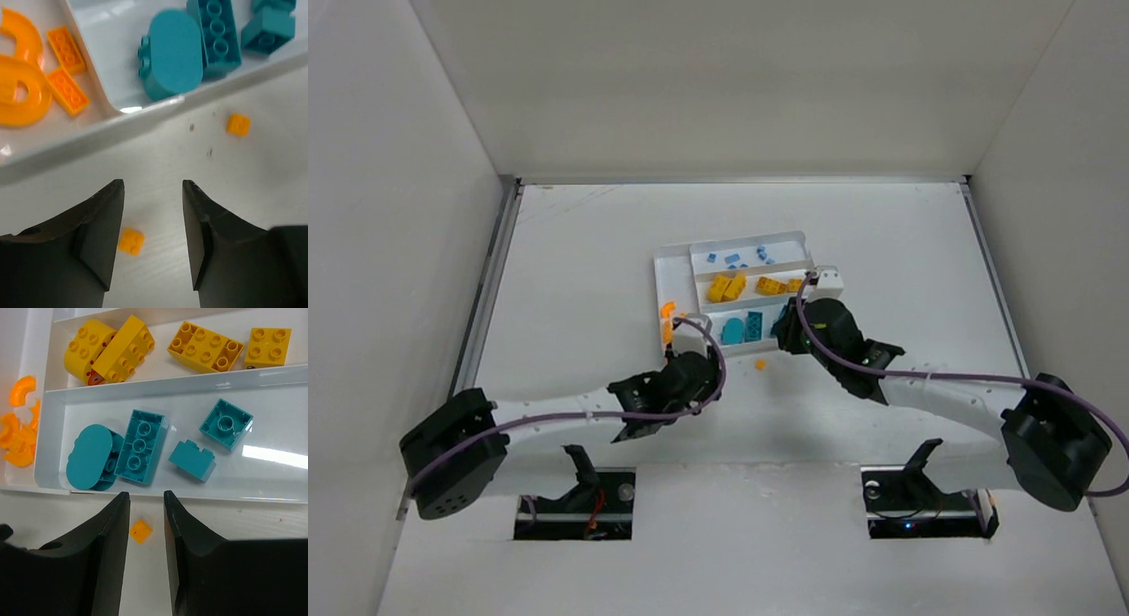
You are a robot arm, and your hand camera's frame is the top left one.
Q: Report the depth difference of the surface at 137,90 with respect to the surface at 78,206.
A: 10.2 centimeters
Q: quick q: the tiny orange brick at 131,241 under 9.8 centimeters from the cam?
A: No
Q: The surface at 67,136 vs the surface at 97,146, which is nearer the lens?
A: The surface at 67,136
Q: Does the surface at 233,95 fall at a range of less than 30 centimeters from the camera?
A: Yes
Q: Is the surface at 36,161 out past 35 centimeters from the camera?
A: No
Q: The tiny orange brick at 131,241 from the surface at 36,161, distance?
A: 9.1 centimeters
